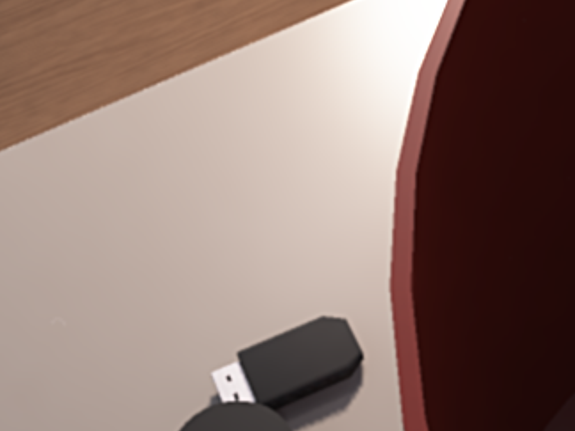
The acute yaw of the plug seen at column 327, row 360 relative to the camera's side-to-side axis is 22 deg.
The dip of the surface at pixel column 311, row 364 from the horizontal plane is 0 deg.
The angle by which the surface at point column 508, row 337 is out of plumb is 9 deg.
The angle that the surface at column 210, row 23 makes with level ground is 0 deg.
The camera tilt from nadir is 35 deg.
